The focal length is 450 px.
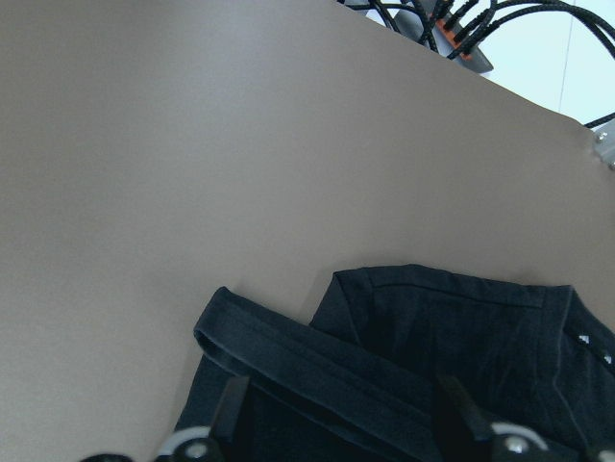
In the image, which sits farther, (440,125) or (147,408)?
(440,125)

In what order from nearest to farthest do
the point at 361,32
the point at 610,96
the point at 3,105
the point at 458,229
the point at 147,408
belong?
the point at 147,408 < the point at 3,105 < the point at 458,229 < the point at 361,32 < the point at 610,96

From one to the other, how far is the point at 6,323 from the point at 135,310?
0.194ft

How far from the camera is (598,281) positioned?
0.332 metres

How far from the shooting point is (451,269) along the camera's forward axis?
0.987 feet

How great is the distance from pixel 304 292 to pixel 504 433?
16.6 centimetres

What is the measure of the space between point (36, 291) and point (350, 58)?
0.253 metres

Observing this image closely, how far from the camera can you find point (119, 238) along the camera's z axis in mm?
248

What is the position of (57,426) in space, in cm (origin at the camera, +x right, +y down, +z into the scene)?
(-11.6, 8.9, 20.5)

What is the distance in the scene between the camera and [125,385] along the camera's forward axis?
22.1 cm

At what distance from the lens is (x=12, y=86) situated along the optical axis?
0.851 ft

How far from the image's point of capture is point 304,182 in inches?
11.48

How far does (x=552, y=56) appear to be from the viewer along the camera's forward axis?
493 mm

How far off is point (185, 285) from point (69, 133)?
113 mm

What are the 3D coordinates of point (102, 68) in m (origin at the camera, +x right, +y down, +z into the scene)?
(-0.128, -0.102, 0.277)

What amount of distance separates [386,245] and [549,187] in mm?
153

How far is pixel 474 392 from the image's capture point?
26.7 cm

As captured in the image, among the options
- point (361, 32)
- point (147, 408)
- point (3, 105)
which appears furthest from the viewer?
point (361, 32)

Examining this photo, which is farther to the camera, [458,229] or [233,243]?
[458,229]

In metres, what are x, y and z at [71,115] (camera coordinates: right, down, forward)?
(-0.139, -0.069, 0.263)

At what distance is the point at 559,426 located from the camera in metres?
0.277

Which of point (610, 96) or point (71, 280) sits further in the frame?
point (610, 96)

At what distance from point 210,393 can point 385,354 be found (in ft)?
0.337
